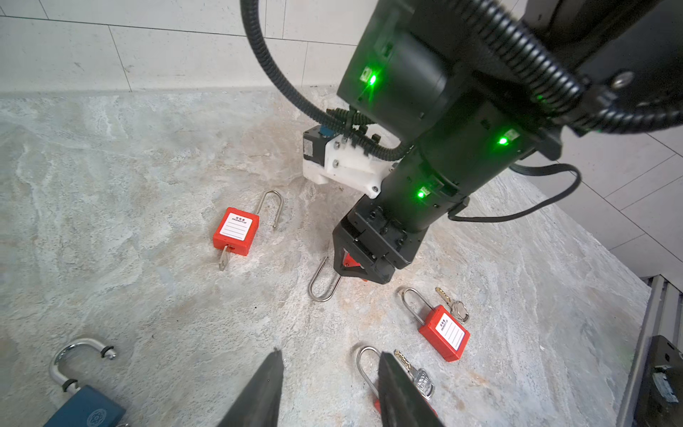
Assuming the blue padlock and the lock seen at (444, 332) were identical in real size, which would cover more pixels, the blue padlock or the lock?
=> the blue padlock
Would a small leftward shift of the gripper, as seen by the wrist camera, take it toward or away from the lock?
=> away from
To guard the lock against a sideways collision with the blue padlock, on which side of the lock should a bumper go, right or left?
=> left
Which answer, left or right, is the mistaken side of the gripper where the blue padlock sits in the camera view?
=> right
